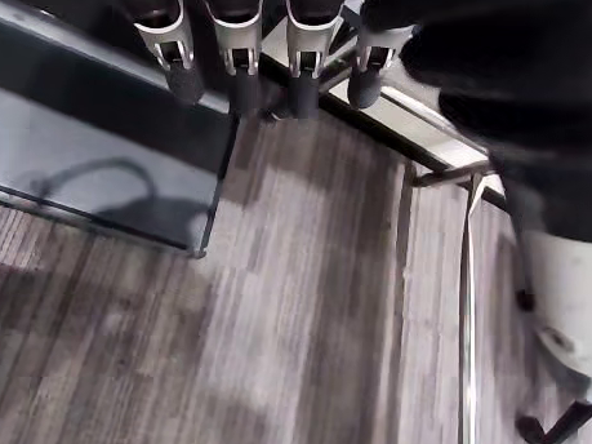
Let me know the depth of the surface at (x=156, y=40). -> 113 mm
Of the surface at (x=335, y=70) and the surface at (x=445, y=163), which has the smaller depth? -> the surface at (x=335, y=70)
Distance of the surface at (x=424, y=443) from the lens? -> 851 mm
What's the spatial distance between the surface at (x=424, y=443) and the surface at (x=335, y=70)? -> 766 mm
